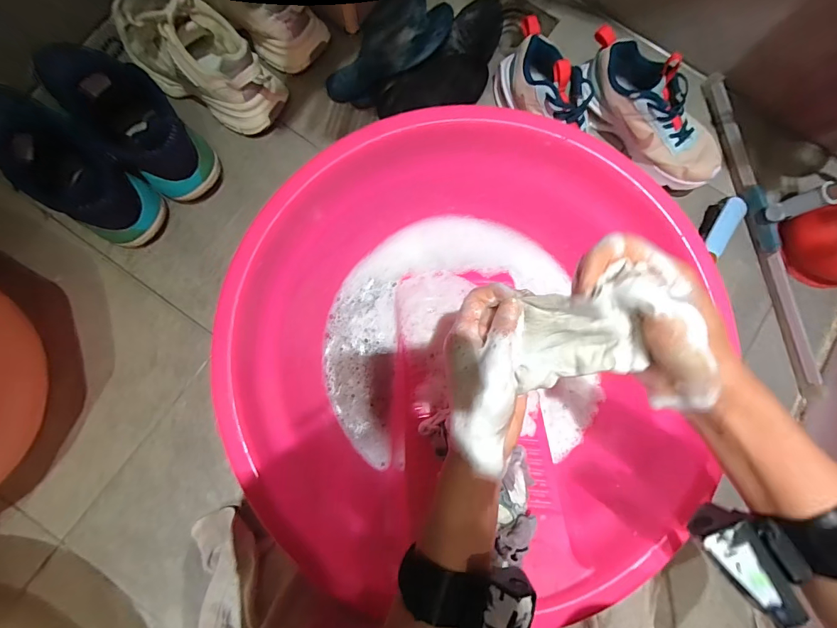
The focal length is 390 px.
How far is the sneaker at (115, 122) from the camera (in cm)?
52.4
